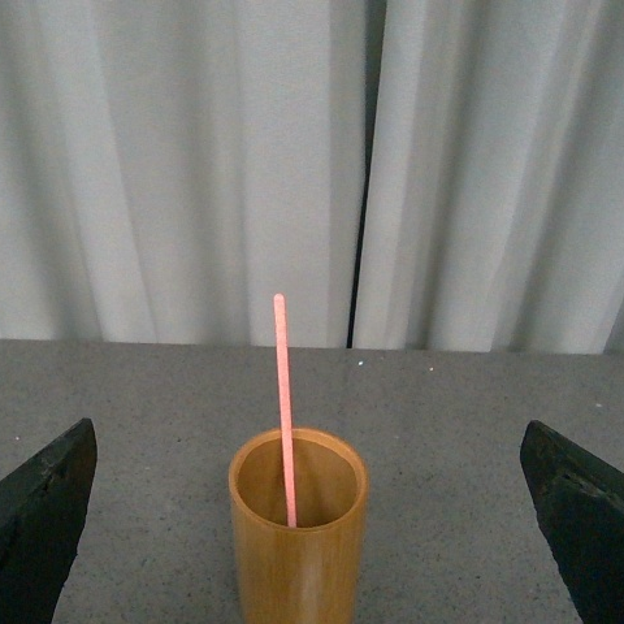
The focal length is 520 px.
The smooth bamboo-like cylindrical holder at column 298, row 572: nearer than 46 centimetres to the end effector's fingertips? Answer yes or no.
Answer:
Yes
